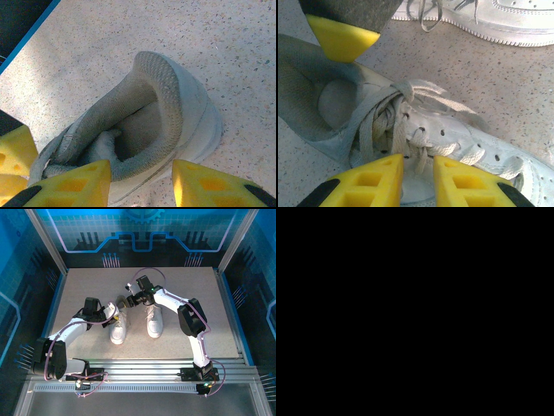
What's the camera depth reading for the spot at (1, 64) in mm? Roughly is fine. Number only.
502
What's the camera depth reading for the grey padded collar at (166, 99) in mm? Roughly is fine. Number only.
79
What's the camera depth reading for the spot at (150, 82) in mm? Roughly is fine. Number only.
87
